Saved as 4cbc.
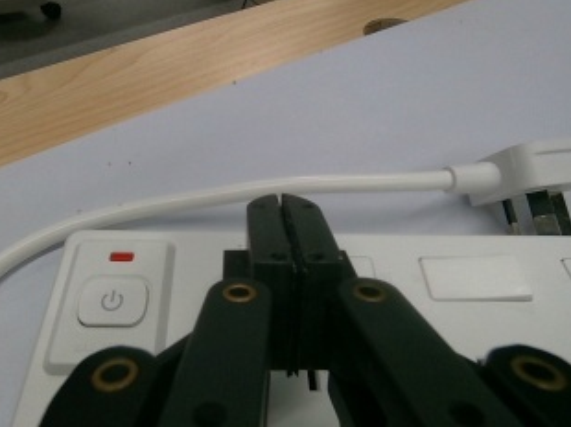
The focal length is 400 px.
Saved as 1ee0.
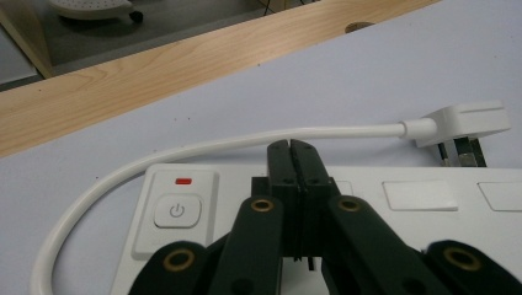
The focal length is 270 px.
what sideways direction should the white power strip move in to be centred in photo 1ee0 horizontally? left
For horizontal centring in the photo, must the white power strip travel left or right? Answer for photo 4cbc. left
